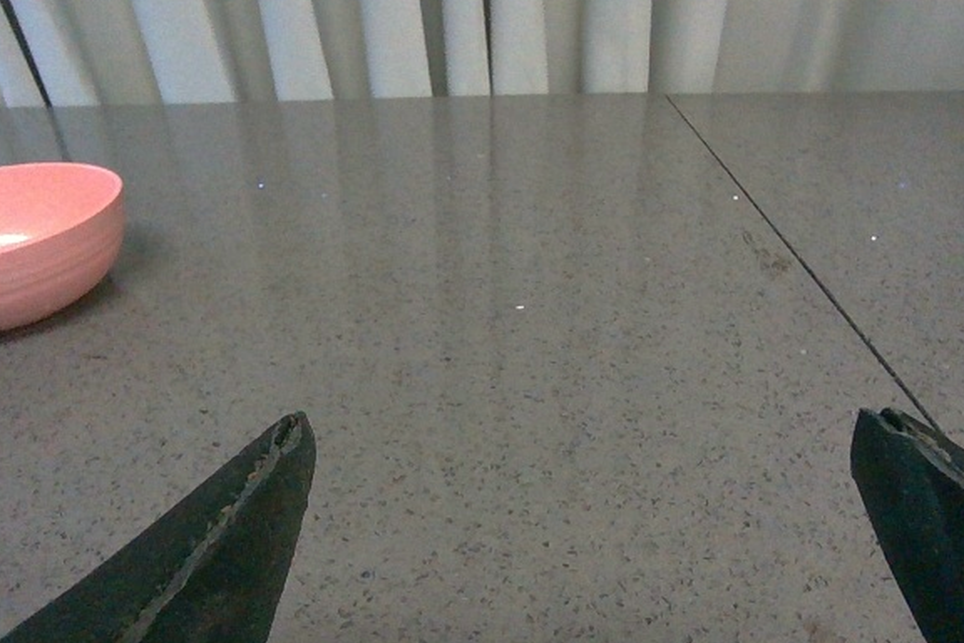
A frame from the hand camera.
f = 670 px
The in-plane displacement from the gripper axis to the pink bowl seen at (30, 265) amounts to 0.233 meters left and 0.080 meters down.
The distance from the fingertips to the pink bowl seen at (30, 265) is 0.314 meters.
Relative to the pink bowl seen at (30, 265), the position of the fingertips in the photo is lower.
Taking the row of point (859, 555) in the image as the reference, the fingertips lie above it.
